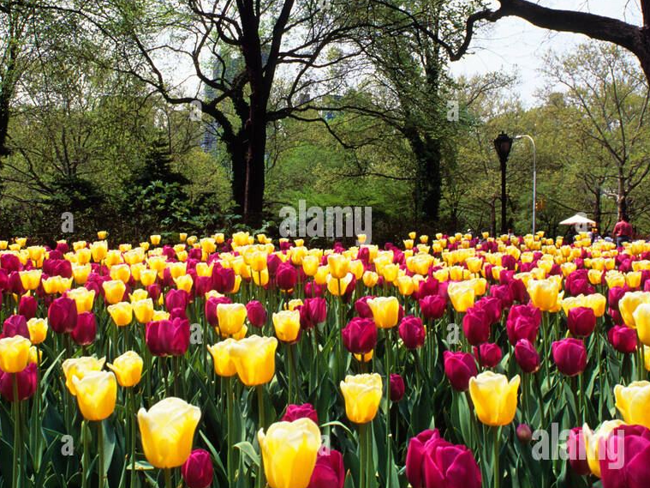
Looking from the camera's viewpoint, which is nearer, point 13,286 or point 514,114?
point 13,286

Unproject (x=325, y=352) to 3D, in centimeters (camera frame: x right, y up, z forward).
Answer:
(0, -47, 281)

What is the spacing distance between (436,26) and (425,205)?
7.18 m

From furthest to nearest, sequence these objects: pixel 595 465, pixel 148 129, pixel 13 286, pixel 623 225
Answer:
pixel 148 129 > pixel 623 225 > pixel 13 286 > pixel 595 465

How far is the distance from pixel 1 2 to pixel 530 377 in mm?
14934

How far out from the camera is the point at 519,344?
219 centimetres

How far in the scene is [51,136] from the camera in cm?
2947

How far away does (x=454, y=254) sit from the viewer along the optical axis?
507 cm

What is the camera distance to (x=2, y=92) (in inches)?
936

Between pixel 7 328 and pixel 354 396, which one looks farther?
pixel 7 328

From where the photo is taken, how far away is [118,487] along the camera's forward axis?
1.97 m

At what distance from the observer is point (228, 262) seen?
160 inches

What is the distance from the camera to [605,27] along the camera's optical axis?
11784 mm

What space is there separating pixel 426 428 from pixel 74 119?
30463mm

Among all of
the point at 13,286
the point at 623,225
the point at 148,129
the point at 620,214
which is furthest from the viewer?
the point at 620,214

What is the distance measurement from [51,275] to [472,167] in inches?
1316

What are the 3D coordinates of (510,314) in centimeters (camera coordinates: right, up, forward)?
(75, -29, 266)

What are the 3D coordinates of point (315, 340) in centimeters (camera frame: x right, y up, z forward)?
(-4, -43, 293)

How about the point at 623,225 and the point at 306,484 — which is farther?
the point at 623,225

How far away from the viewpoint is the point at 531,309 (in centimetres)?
290

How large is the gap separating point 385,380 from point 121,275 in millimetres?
1614

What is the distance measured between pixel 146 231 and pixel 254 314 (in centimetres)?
1148

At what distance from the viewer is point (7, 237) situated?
12928mm
